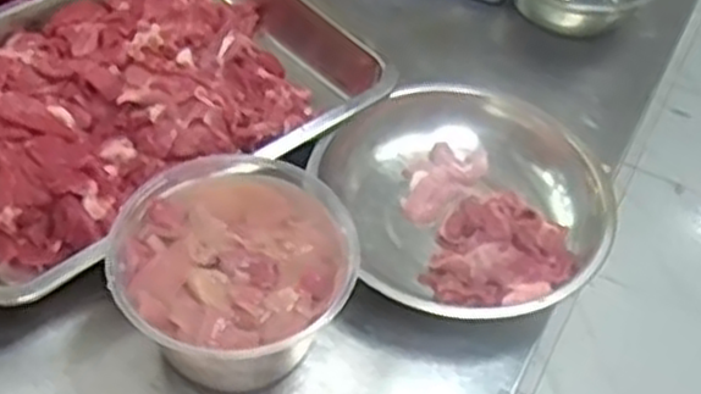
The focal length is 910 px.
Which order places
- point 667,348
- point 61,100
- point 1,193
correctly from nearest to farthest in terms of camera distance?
1. point 1,193
2. point 61,100
3. point 667,348

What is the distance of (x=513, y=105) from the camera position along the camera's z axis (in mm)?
676

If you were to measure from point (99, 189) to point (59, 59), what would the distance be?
13.5cm

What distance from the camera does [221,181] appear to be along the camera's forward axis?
1.877ft

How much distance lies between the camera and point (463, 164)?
0.693m

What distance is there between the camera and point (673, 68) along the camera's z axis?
6.643ft

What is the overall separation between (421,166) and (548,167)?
0.093 metres

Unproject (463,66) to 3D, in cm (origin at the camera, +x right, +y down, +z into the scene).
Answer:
(9.5, -11.0, 77.4)

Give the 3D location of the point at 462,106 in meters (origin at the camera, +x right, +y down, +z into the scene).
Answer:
(0.083, -0.067, 0.682)

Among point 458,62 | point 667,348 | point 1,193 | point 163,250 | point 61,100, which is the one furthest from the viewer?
point 667,348

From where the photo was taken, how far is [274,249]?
54.2cm

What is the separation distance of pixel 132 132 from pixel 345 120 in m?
0.154

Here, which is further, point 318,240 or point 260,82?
point 260,82

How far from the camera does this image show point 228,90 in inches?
26.01

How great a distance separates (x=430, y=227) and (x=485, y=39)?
0.228m

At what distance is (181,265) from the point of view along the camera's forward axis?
52.6 centimetres

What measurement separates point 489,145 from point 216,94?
0.208 metres

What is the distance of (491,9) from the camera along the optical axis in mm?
828

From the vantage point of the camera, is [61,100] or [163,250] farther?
[61,100]

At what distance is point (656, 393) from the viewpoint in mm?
1502

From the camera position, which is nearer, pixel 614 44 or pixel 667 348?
pixel 614 44

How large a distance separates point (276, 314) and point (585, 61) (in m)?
0.424

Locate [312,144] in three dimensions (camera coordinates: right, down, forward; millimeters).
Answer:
(-28, -38, 655)
